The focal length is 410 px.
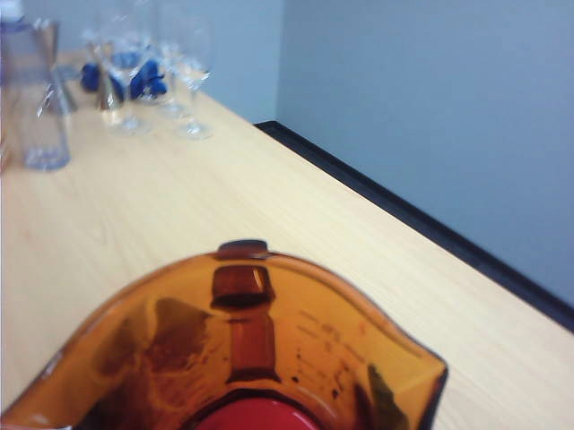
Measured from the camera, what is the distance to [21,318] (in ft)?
1.326

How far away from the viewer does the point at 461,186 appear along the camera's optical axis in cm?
163.5

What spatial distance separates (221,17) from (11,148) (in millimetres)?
1573

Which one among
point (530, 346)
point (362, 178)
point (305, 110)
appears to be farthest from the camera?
point (305, 110)

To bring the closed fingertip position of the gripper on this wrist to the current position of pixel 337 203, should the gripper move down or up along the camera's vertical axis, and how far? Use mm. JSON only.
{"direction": "up", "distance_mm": 53}

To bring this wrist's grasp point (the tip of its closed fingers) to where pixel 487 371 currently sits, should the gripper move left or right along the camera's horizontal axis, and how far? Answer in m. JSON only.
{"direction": "right", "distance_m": 0.210}

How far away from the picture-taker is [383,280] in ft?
1.684

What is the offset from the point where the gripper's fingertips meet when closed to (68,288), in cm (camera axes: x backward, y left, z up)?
(-34.6, 23.2, -4.4)

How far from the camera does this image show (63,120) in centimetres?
64.1

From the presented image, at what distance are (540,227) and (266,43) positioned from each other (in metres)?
1.599

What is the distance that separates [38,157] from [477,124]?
1403mm

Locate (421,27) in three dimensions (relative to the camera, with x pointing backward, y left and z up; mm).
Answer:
(-1570, -494, 715)

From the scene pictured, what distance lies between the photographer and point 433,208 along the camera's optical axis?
1.781 meters

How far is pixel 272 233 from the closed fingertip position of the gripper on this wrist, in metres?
0.469

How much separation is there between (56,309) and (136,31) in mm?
562

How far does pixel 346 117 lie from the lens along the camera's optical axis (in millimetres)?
2037

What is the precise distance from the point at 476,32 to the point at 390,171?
68.3 centimetres

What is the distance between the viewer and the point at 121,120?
0.789 meters

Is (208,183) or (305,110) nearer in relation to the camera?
(208,183)

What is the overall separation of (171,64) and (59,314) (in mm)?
525

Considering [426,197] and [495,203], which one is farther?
[426,197]

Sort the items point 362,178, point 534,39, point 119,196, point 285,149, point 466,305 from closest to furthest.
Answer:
point 466,305
point 119,196
point 285,149
point 534,39
point 362,178

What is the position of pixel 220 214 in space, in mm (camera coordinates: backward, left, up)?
(-586, 103, -1)

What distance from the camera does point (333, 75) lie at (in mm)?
2023

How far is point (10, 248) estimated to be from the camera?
18.94 inches

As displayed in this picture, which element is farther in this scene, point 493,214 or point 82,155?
point 493,214

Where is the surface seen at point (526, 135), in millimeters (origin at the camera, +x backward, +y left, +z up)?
(-1376, -788, 262)
